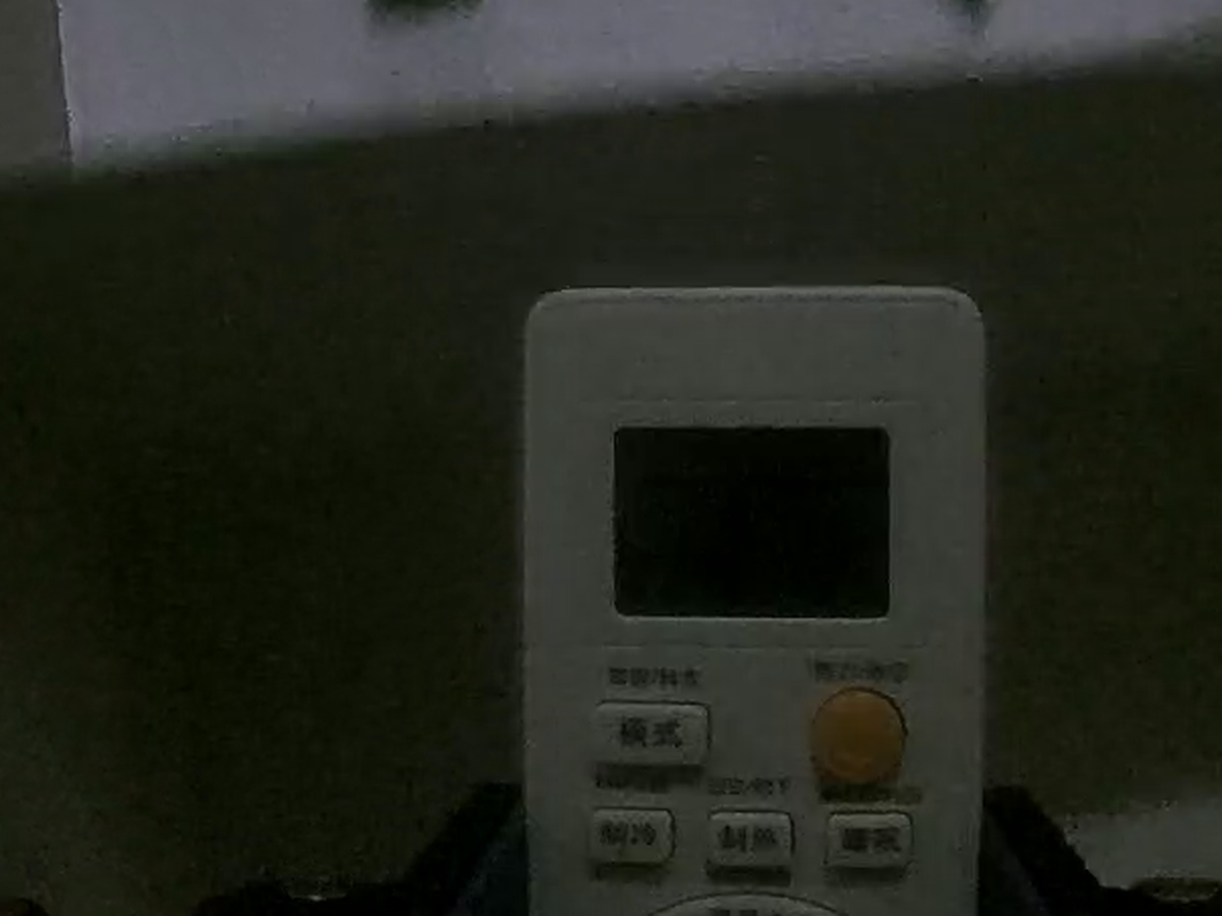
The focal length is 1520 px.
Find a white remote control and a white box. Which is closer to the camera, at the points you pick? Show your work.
White remote control: pixel (754, 475), depth: about 13.1 cm
White box: pixel (136, 465), depth: about 25.4 cm
Compare the depths: 13.1 < 25.4
Closer: white remote control
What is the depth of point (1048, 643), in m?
0.29
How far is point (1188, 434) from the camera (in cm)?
30.4
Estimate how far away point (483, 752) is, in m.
0.28
